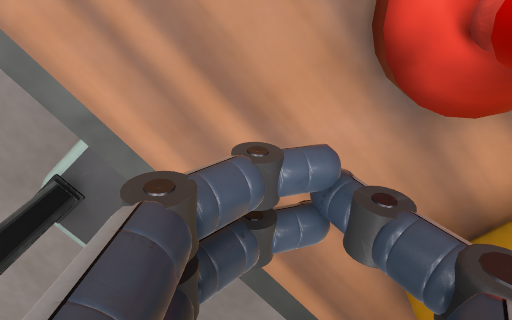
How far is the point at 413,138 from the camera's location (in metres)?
0.191

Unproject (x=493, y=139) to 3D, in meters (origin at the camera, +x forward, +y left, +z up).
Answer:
(0.187, -0.132, 0.011)

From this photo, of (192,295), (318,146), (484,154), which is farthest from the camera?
(484,154)

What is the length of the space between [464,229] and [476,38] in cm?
12.9

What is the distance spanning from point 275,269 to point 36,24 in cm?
21.0

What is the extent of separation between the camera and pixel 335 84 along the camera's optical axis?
18.1cm

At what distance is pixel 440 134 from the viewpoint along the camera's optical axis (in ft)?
0.618

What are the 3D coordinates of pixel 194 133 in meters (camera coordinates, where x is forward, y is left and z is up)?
(0.200, 0.037, 0.016)

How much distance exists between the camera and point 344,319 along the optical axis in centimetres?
25.7

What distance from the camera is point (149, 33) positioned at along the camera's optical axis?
178mm

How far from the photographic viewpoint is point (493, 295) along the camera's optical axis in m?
0.068

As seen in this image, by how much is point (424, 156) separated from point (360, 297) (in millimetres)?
117

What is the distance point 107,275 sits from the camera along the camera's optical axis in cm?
5.3

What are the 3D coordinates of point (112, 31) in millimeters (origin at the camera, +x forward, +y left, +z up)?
(179, 76, 68)

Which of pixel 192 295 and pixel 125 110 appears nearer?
pixel 192 295

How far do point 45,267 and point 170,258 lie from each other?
5.628ft

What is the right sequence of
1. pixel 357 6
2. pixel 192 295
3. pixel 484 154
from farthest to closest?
pixel 484 154, pixel 357 6, pixel 192 295

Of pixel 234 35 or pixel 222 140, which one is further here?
pixel 222 140

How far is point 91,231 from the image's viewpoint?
1008mm

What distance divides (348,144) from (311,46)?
0.060 m

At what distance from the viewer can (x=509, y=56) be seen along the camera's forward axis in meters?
0.109

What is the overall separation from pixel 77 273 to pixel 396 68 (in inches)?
5.83
